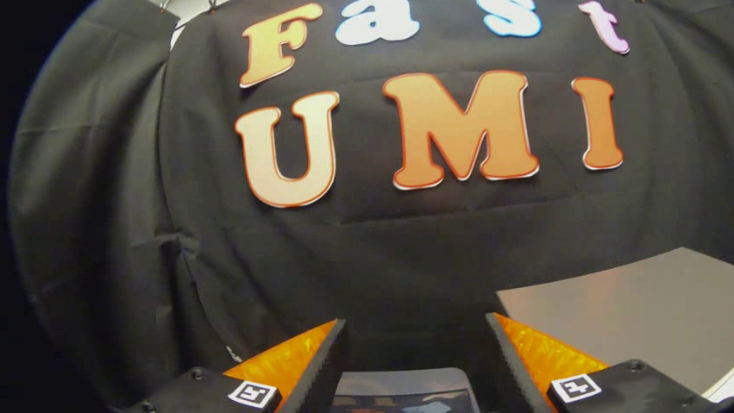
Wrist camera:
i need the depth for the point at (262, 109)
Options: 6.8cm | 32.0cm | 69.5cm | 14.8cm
69.5cm
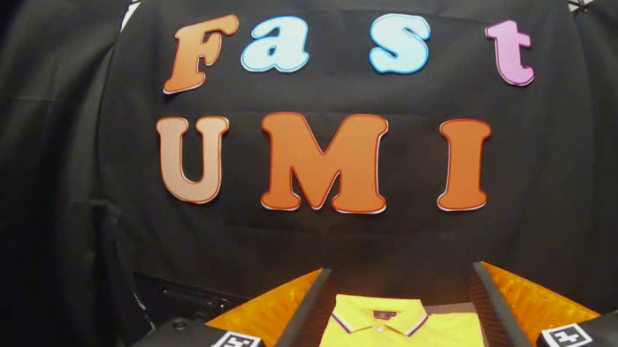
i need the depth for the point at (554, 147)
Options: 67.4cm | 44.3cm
67.4cm
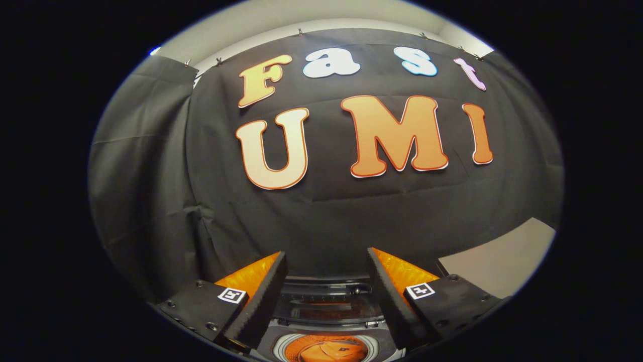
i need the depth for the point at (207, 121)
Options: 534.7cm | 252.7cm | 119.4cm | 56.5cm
56.5cm
